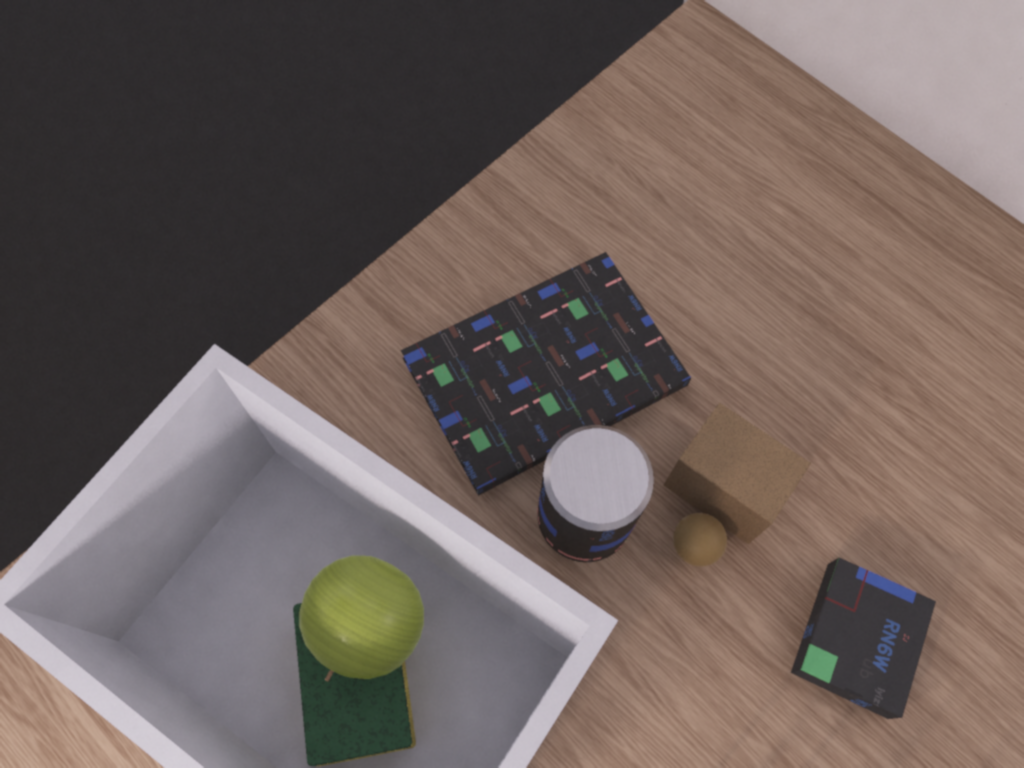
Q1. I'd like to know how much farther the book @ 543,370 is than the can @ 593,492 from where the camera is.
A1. Along the optical axis, the book @ 543,370 is offset behind the can @ 593,492 by 0.136 m.

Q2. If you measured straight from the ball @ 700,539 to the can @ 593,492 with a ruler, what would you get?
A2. distance from the ball @ 700,539 to the can @ 593,492 is roughly 0.112 m

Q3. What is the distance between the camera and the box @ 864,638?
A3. Looking through the camera, the box @ 864,638 is about 0.648 m away.

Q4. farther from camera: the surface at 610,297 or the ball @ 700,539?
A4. Of the surface at 610,297 and the ball @ 700,539, the more distant from the viewpoint is the surface at 610,297.

